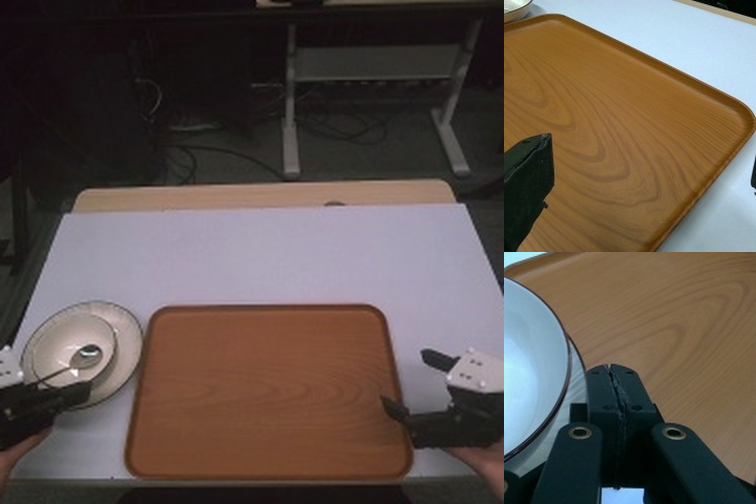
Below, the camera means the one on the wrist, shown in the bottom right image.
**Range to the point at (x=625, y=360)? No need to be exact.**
0.23 metres

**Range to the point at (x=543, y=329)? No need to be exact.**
0.13 metres

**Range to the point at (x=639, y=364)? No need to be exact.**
0.23 metres

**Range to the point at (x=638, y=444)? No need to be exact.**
0.08 metres

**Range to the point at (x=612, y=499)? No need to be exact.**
0.16 metres

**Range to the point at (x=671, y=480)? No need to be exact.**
0.06 metres

